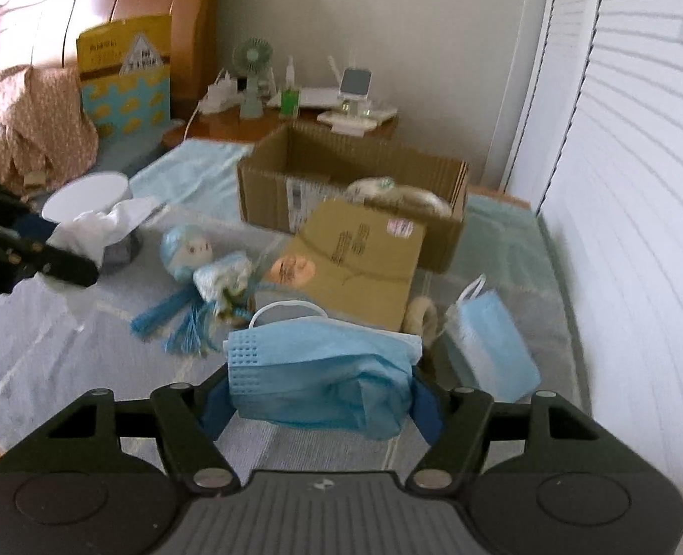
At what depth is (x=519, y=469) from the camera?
0.056 meters

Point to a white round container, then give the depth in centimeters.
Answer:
(87, 197), 29.2 centimeters

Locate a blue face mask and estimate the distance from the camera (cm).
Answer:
(322, 372), 11.4 cm

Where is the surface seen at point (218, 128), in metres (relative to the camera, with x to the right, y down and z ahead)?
(-0.282, -0.349, 0.784)

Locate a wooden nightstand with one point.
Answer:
[237, 125]

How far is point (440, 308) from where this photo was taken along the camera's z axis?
1.039 ft

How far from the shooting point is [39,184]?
0.582m

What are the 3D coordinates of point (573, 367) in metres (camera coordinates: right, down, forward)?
(0.207, 0.078, 0.276)

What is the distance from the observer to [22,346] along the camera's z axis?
236 millimetres

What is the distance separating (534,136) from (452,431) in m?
0.849

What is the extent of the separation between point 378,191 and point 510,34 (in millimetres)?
770

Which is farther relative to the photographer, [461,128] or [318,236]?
[461,128]

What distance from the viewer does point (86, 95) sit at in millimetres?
674

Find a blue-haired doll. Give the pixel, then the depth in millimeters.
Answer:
[197, 272], 288 millimeters

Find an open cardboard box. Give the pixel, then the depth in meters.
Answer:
(352, 167), 0.450 meters

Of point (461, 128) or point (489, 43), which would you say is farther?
point (461, 128)

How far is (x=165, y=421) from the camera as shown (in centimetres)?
7.1

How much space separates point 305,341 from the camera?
11.9cm

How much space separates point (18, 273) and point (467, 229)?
1.385 feet

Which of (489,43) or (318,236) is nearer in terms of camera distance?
(318,236)

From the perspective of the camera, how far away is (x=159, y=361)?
0.251m

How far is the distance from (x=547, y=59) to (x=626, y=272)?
2.225 feet
